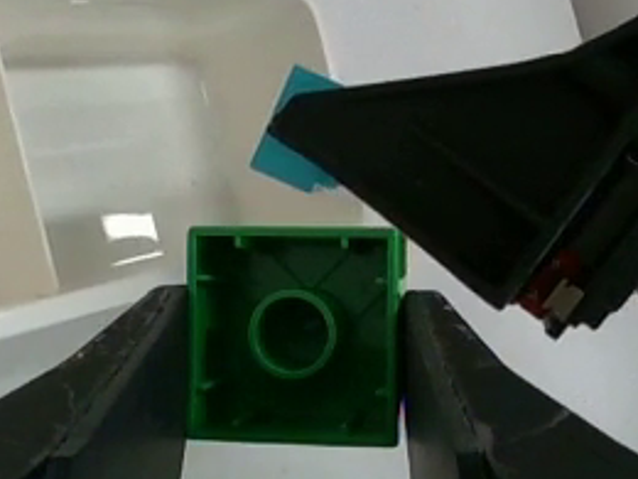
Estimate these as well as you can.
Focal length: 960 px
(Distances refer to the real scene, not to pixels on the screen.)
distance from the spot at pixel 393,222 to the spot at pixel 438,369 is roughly 14.7 centimetres
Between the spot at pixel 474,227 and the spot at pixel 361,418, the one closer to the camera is the spot at pixel 361,418.
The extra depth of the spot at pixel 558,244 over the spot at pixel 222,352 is 8.7 centimetres.
